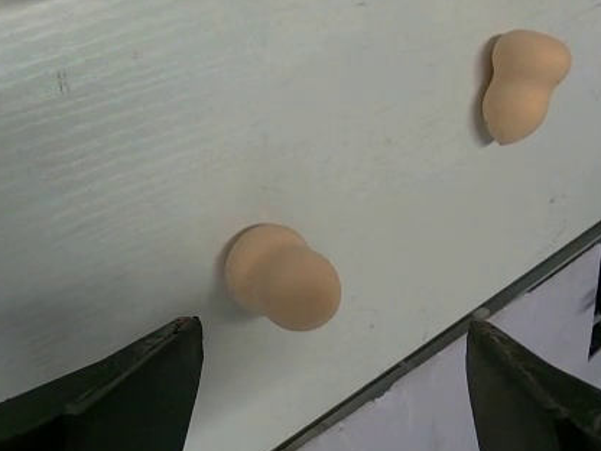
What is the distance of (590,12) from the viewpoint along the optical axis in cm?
32.9

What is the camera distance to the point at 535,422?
8.6 cm

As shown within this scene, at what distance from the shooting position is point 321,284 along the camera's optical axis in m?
0.216

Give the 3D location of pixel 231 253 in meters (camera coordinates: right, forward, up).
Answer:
(-0.028, 0.239, -0.012)

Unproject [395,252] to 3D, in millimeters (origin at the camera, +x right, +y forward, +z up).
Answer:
(51, 301, -14)

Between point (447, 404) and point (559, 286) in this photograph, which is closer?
point (447, 404)

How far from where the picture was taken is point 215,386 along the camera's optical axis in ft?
0.863

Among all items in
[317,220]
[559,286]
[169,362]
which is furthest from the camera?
[559,286]

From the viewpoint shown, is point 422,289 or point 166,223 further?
point 422,289

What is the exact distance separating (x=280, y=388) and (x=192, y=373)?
0.489 feet

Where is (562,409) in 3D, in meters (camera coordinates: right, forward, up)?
(0.040, 0.081, -0.028)

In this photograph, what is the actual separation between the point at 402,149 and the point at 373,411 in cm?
15.3

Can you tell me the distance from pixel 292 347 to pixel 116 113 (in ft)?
0.454

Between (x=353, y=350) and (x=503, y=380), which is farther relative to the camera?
(x=353, y=350)

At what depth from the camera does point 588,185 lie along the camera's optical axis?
386 mm

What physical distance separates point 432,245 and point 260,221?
0.113 meters

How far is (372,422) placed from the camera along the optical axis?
0.326m

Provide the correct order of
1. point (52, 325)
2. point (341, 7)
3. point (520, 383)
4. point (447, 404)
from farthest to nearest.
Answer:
point (447, 404)
point (341, 7)
point (52, 325)
point (520, 383)

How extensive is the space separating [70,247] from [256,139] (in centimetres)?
8.2

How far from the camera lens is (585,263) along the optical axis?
16.07 inches

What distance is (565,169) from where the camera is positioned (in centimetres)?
36.4

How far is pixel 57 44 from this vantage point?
0.190m

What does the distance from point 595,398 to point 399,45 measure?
208mm
